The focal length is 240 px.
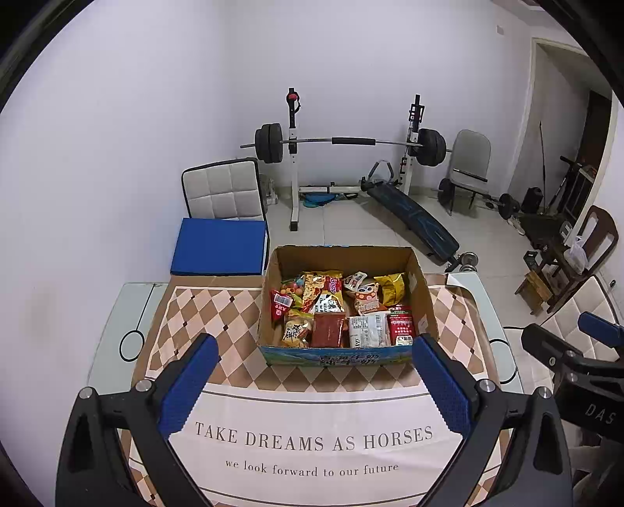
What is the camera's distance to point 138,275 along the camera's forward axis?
0.718m

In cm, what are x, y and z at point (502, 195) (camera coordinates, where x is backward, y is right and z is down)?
(-203.9, 218.2, -80.4)

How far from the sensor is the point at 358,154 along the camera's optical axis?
77.87 inches

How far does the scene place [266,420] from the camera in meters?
0.385

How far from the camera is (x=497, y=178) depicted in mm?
2004

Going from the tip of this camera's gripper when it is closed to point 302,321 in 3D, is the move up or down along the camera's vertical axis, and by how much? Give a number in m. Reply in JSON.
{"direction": "down", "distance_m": 0.082}

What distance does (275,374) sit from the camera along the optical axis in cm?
45.6

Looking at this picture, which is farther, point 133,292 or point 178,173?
point 178,173

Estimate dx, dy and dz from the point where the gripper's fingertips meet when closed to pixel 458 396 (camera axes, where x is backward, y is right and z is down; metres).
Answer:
(0.064, 0.054, 0.014)

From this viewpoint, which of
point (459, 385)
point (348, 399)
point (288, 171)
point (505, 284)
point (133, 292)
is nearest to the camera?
point (459, 385)

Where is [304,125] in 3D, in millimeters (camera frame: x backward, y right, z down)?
(-1785, -76, -1189)

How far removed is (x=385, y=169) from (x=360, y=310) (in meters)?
1.920

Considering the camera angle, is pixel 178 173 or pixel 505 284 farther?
pixel 505 284

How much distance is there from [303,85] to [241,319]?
1.859 meters

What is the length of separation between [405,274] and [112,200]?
915 mm

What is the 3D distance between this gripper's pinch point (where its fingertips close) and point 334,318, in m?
0.356

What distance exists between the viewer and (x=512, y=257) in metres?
1.650

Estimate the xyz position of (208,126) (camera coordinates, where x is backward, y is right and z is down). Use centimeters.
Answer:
(-121.1, -66.5, -87.4)

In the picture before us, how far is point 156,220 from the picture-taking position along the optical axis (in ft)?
2.737

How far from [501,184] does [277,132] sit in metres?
2.540

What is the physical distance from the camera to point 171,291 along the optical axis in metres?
0.610

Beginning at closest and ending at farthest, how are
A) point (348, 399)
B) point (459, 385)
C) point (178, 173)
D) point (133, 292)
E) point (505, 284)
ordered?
1. point (459, 385)
2. point (348, 399)
3. point (133, 292)
4. point (178, 173)
5. point (505, 284)

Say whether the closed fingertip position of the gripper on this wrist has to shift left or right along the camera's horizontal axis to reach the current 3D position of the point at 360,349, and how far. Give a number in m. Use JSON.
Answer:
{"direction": "right", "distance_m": 0.080}

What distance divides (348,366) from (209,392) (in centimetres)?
30.2

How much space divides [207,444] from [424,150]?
207.0 centimetres

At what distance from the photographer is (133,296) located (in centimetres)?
59.8

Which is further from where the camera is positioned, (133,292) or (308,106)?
(308,106)
